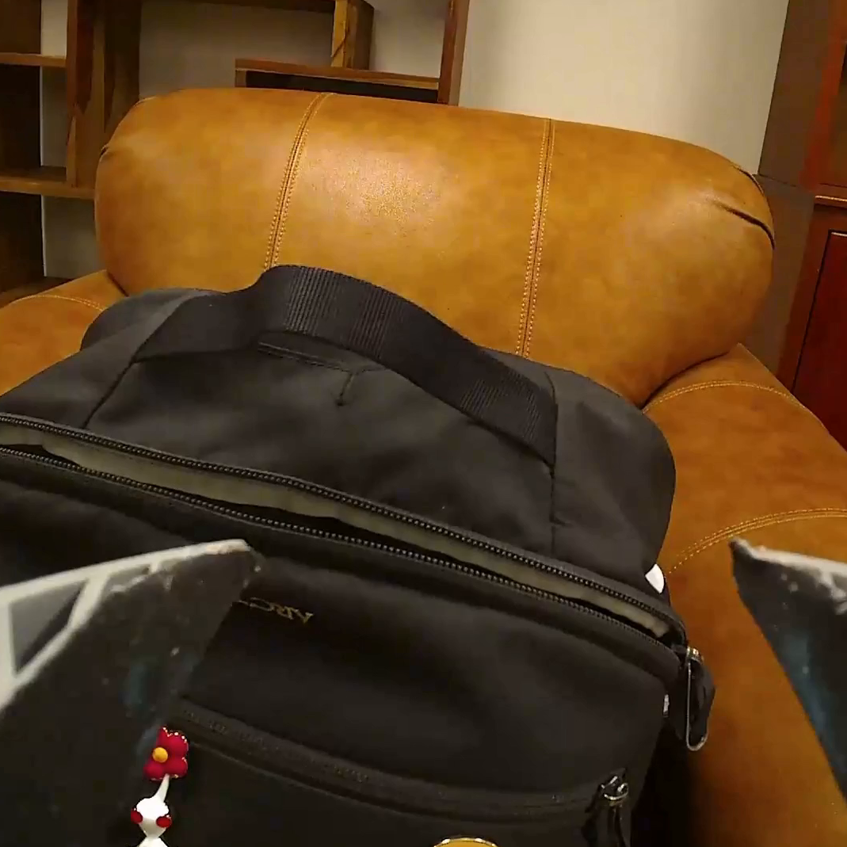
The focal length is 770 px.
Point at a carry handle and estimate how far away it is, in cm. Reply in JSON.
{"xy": [318, 303], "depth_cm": 23.6}
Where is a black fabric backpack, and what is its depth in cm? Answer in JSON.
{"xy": [396, 768], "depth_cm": 21.2}
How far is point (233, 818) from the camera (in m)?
0.210
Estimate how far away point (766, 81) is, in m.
1.789
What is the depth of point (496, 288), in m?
0.826
